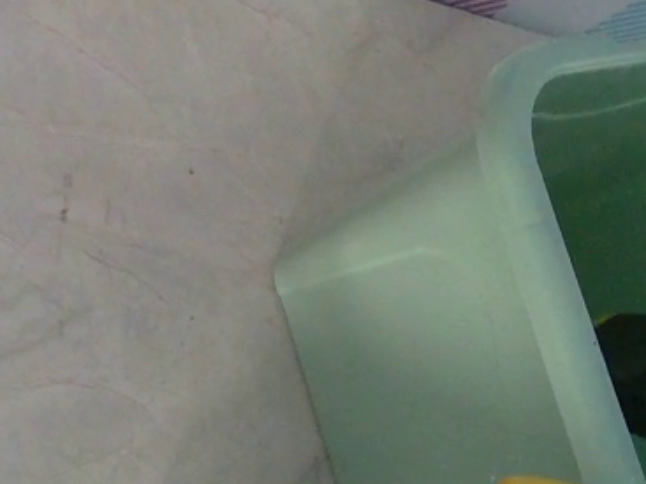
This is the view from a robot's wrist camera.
> Estimate the distance from the camera to the surface at x=639, y=479.
21.7 cm
> Estimate the distance from the camera to the surface at x=256, y=375.
36.9 cm
> Estimate the distance from the camera to the surface at x=169, y=439.
33.3 cm
> Estimate the distance from the camera to the surface at x=138, y=87.
37.3 cm
